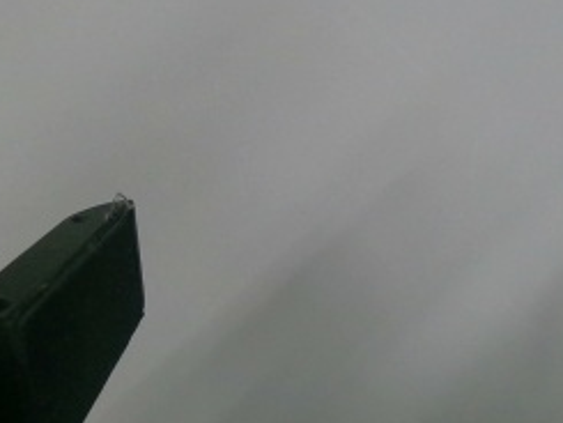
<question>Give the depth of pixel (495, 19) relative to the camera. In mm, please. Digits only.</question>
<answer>167</answer>
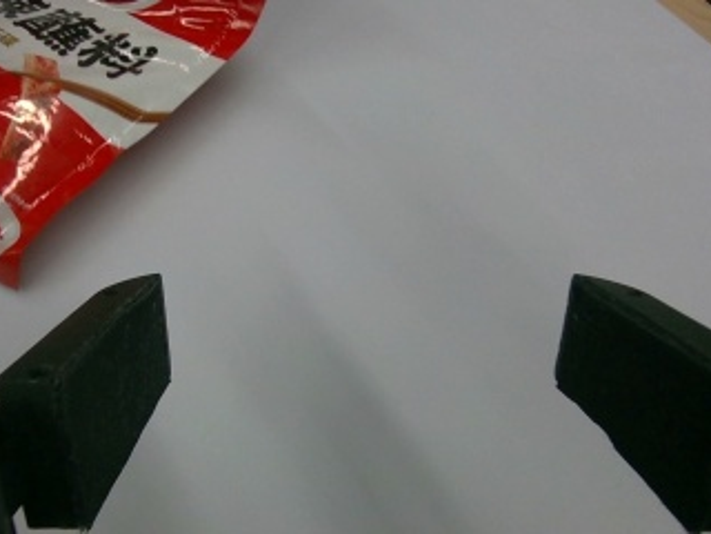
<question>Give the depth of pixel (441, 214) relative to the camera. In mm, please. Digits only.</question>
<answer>208</answer>
